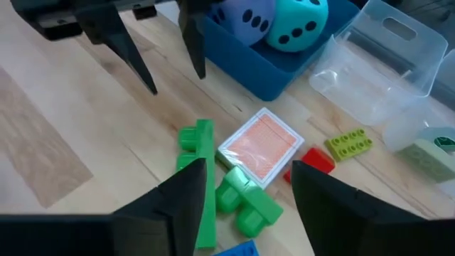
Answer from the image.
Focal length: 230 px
Input: To narrow the gripper's gap from the green brick at (348, 145), is a move to the left or to the right needed?
Output: right
Input: Someone wants to drag the green brick at (348, 145) to the purple die. Do they drag it right or left in the picture?
Output: left
Input: To move away from the purple die, should the gripper go up or down in the image?
Output: down
Input: Along the gripper's pointing axis, does a displacement of 20 cm bring the fingertips beyond the plane level with the purple die? True or false?
Output: false
Input: Judging by the image, which way, down or up, should the green brick at (348, 145) go to reach the purple die?
Output: up
